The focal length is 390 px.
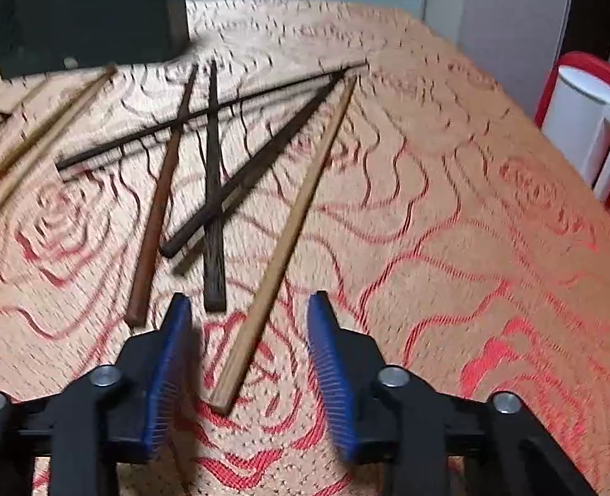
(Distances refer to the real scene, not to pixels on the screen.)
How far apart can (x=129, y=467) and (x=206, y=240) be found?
9.4 cm

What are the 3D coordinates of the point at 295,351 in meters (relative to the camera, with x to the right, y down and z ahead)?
(-0.002, 0.035, 0.127)

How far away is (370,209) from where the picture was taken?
0.179 m

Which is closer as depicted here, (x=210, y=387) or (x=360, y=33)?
(x=210, y=387)

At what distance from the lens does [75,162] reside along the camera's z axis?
18.5 cm

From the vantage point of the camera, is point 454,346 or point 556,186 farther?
point 556,186

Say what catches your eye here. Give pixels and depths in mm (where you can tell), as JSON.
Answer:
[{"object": "white kettle", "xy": [590, 131]}, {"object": "light wooden chopstick", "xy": [285, 250], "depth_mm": 157}, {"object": "table", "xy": [473, 238], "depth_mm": 171}]

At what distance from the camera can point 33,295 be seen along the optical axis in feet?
0.420

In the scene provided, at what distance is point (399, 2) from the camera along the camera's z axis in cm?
95.3

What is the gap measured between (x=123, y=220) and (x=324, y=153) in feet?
0.366

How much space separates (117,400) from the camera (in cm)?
7.3

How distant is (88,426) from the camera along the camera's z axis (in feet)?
0.200

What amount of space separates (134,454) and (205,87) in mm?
260

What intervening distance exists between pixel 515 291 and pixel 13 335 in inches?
8.03

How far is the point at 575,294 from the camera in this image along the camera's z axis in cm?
15.0

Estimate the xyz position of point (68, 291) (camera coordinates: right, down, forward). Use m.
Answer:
(-0.092, 0.019, 0.132)

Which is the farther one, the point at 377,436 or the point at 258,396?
the point at 258,396

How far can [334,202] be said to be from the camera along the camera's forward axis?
0.181m
